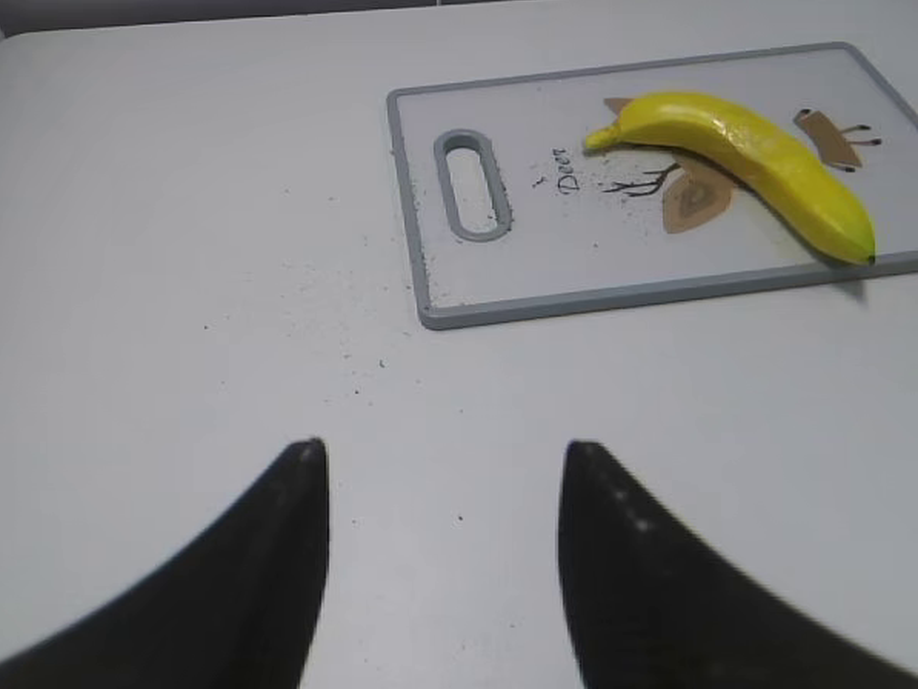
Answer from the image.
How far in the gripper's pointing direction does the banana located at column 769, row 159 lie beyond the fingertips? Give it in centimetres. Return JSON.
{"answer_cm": 35.6}
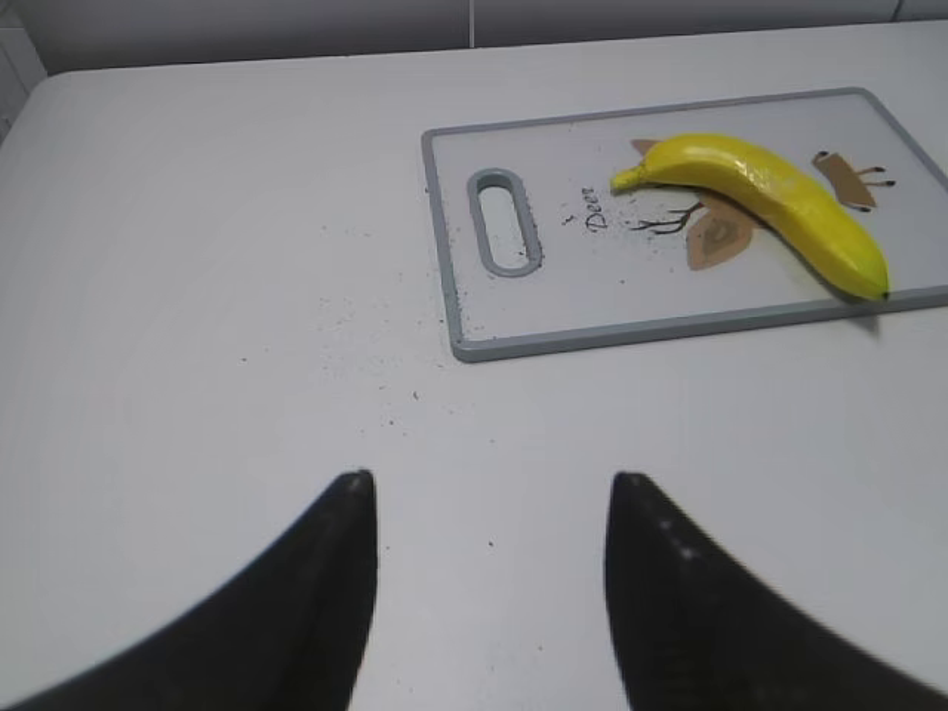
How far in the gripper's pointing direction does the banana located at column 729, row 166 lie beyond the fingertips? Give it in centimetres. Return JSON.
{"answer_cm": 39.1}
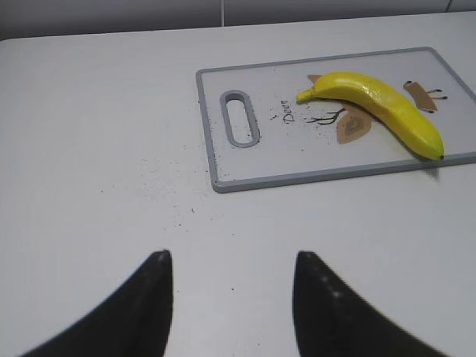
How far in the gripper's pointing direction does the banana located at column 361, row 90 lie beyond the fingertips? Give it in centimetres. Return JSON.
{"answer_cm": 38.9}
